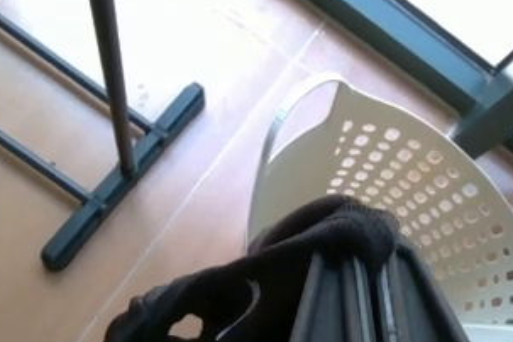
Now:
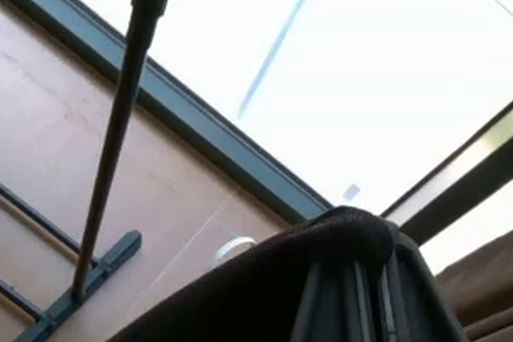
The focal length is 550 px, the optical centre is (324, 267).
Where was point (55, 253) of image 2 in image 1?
[101, 118]
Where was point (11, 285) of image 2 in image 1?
[52, 163]
